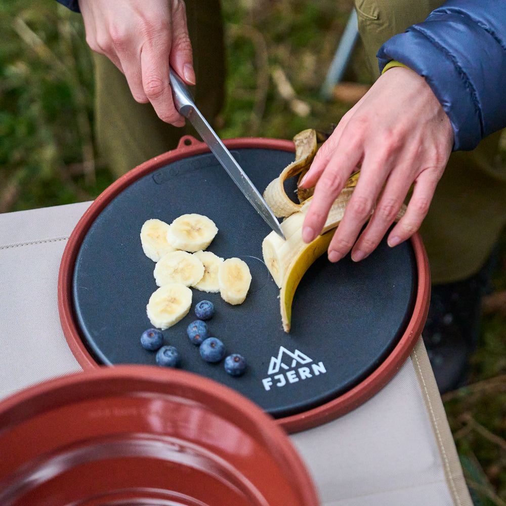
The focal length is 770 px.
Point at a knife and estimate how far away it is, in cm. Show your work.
Location: (220, 150)
Edge pixels: (170, 70), (284, 238)
Apparent span = √((284 - 170)² + (238 - 70)²) = 203 px
Physical span ≈ 14.0 cm
Distance = focal length · physical span / apparent span = 770 · 14.0 / 203 = 53.1 cm
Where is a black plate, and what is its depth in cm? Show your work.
Location: (252, 327)
Edge pixels: (83, 241), (396, 340)
Apparent span = √((396 - 83)² + (340 - 241)²) = 328 px
Physical span ≈ 21.3 cm
Distance = focal length · physical span / apparent span = 770 · 21.3 / 328 = 50.0 cm
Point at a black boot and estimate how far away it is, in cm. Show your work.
Location: (454, 327)
Edge pixels: (440, 392), (491, 259)
Apparent span = √((491 - 440)² + (392 - 259)²) = 142 px
Physical span ≈ 13.4 cm
Distance = focal length · physical span / apparent span = 770 · 13.4 / 142 = 72.7 cm
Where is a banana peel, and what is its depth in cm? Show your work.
Location: (299, 272)
Edge pixels: (283, 329), (334, 228)
Apparent span = √((334 - 283)² + (329 - 228)²) = 113 px
Physical span ≈ 7.2 cm
Distance = focal length · physical span / apparent span = 770 · 7.2 / 113 = 49.1 cm
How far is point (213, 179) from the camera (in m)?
0.554
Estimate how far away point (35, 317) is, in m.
0.499
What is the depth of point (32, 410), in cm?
37.6
